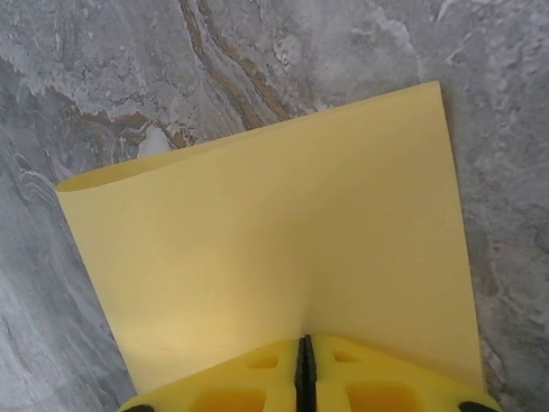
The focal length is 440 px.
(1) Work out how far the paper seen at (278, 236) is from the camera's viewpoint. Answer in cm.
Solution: ~9.2 centimetres.
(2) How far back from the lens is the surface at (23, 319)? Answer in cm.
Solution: ~22.0 centimetres.
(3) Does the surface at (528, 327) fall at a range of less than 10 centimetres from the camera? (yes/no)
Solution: Yes.
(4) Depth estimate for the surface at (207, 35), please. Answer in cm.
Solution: ~10.1 centimetres.
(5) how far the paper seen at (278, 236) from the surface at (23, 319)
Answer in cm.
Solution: ~18.3 centimetres.
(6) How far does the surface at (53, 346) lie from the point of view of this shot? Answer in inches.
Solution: ~7.8 inches.
